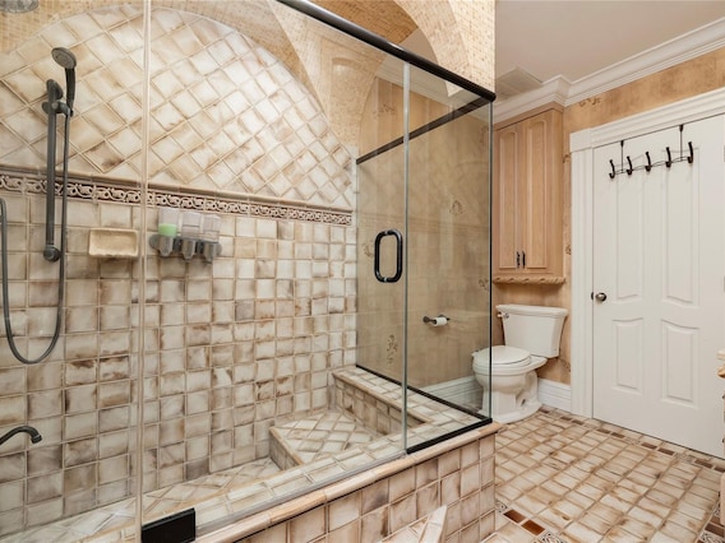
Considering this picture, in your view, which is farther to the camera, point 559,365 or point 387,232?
point 559,365

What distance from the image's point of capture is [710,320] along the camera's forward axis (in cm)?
196

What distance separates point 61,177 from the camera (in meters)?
1.40

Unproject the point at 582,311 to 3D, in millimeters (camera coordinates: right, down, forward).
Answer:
(1614, 294, 2520)

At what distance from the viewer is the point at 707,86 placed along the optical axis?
2005 millimetres

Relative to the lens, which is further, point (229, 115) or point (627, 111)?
point (627, 111)

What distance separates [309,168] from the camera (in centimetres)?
208

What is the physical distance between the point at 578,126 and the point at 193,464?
3.25m

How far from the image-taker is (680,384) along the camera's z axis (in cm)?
207

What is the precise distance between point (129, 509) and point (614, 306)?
2.88 metres

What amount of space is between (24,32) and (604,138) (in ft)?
10.2

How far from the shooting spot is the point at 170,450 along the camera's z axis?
64.5 inches

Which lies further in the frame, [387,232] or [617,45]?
[617,45]

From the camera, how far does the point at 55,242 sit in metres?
1.38

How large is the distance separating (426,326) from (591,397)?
1.67 metres

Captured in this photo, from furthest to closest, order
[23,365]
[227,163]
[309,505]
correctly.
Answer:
[227,163] → [23,365] → [309,505]

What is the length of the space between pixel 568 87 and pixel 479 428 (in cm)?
257

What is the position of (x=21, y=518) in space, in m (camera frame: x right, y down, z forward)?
(-1.20, 0.87, 1.31)

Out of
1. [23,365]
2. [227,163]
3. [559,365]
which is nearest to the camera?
[23,365]

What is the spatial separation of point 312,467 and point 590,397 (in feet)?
7.40

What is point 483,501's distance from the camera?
1.37 meters

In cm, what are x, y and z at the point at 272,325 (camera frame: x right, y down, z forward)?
(-48, 29, 194)

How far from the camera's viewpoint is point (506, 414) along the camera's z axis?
2.42 m
